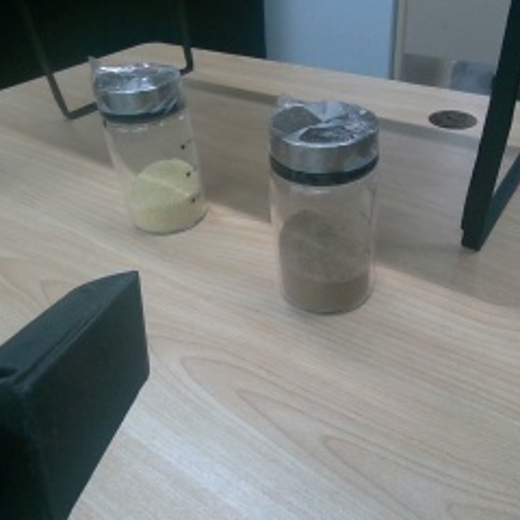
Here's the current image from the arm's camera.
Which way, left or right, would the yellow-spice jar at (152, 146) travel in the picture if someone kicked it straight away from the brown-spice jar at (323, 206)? Left.
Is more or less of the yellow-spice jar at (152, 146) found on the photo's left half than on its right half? More.
